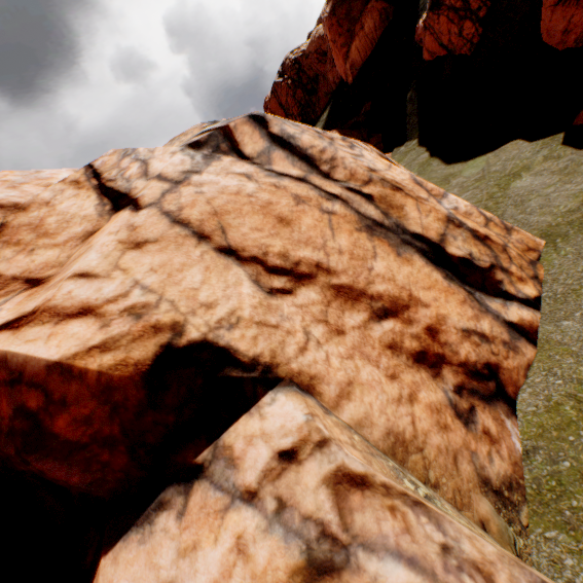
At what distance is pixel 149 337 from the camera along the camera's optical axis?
3.57 metres

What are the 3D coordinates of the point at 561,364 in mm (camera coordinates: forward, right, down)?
(5820, 4700, 1265)

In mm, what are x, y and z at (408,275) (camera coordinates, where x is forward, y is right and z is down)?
(6077, 2146, -307)

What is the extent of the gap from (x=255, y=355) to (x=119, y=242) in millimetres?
2481

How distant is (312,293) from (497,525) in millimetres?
3781

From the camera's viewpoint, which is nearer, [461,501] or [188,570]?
[188,570]

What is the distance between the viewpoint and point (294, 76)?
4873 cm

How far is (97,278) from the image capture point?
404 cm

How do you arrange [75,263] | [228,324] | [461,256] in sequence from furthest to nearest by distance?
[461,256], [75,263], [228,324]

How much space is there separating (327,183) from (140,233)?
3881mm

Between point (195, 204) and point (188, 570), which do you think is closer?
point (188, 570)

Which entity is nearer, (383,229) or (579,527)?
(579,527)

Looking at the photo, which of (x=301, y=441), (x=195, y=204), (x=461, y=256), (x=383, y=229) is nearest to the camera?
(x=301, y=441)

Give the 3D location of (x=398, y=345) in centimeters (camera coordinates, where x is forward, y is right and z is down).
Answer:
(520, 167, 85)

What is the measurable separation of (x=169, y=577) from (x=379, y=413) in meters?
2.77

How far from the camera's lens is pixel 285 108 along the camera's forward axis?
51.4 metres

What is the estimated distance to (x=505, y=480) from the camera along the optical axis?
15.1 ft

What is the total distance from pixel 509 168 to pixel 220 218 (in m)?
11.5

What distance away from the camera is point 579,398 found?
521cm

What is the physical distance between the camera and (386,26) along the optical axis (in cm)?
2844

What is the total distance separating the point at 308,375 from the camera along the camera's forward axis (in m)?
4.08

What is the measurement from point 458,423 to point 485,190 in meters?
9.71

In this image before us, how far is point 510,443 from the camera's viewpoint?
198 inches
